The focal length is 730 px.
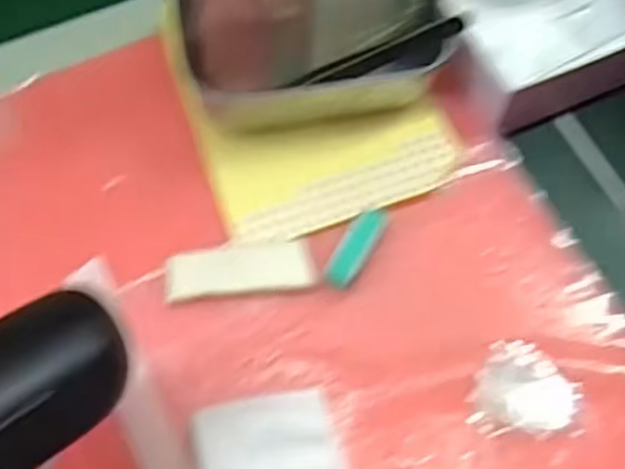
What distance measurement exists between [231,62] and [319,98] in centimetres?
4.8

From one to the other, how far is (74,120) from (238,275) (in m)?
0.130

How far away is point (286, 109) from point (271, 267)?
8.2cm

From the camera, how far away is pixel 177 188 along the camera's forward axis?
382 mm

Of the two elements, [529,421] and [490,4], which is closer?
[529,421]

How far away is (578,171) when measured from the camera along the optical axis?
41.3cm

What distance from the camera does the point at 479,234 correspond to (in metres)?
0.371

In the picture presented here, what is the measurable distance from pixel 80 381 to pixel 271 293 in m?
0.153

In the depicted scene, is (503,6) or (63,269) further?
(503,6)

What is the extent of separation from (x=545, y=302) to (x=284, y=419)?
0.137m

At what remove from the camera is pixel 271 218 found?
1.222 feet

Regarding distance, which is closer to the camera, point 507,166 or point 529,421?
point 529,421

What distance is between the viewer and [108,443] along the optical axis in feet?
1.044

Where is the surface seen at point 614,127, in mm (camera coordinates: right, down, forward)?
(172, -61, 445)

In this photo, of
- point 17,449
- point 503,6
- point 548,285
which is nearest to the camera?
point 17,449

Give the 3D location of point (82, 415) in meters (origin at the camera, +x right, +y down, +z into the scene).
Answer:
(-0.069, 0.055, 0.214)

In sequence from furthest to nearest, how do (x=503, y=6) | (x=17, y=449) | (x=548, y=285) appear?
(x=503, y=6), (x=548, y=285), (x=17, y=449)

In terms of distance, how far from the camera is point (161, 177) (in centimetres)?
38.4

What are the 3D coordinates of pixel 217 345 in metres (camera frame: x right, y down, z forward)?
(-0.045, 0.053, 0.344)

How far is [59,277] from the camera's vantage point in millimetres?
347

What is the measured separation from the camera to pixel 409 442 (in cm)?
32.8

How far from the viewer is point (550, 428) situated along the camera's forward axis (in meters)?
0.329

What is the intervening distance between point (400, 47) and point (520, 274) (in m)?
0.126
